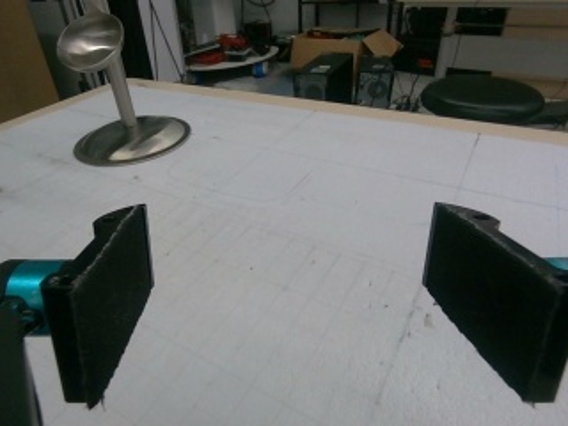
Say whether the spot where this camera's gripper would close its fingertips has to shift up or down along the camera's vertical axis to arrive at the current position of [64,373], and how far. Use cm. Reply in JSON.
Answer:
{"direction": "down", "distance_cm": 2.1}

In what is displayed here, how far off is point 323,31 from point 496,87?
6.736 ft

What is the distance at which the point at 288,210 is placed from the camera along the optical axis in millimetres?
336

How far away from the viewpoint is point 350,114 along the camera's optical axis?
51.3 centimetres

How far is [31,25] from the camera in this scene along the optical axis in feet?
5.505

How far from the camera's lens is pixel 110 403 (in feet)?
0.637

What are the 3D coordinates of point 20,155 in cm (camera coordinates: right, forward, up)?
(-33.2, 45.5, 7.3)

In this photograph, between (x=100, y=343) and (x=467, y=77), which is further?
(x=467, y=77)

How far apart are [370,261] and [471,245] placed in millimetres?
195

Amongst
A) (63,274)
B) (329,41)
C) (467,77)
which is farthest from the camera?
(329,41)

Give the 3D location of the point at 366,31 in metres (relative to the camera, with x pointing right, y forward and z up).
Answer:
(0.623, 3.005, 1.391)

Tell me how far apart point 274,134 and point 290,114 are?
0.065 metres

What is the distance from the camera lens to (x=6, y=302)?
0.067 metres

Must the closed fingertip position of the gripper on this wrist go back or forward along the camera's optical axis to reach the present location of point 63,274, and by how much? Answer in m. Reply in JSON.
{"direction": "back", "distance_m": 0.047}

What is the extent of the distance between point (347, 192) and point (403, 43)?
2.798 meters

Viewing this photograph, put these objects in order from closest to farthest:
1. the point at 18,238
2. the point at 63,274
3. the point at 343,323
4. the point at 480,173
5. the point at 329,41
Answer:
the point at 63,274 < the point at 343,323 < the point at 18,238 < the point at 480,173 < the point at 329,41

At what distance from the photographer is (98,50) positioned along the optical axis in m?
0.401

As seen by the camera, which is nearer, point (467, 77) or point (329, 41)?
point (467, 77)

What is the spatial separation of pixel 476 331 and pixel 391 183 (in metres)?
0.291

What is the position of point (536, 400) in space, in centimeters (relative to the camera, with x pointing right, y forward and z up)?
(4.5, 7.4, -3.4)

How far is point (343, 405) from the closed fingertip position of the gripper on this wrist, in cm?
12.5

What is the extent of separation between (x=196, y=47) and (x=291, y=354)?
3.200 metres

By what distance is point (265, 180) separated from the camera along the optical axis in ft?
1.244

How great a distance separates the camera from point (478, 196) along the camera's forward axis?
13.61 inches

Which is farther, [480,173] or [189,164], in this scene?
[189,164]

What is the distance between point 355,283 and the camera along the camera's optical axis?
0.864 feet

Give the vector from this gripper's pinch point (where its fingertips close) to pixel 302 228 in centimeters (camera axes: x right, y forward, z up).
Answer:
(1.6, 20.2, -0.6)
